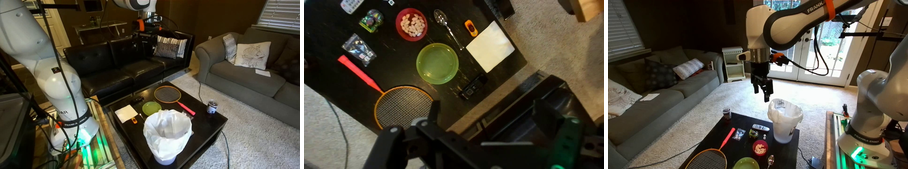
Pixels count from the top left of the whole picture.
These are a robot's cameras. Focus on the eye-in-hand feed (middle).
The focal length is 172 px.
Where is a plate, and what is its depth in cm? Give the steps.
Position in the image: (437, 63)
Edges: (416, 63), (458, 63)
Size in the image = 458 - 416 = 42 px
Actual size: about 19.0 cm
Depth = focal length * actual size / size in the image = 172 * 19.0 / 42 = 77.8 cm
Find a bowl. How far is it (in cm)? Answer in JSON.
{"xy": [398, 26], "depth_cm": 70.1}
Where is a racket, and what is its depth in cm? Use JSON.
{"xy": [403, 106], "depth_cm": 83.8}
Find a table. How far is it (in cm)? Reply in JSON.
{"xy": [397, 70], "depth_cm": 77.3}
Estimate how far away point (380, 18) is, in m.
0.662
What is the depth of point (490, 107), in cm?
135.7
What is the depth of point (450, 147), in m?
0.085
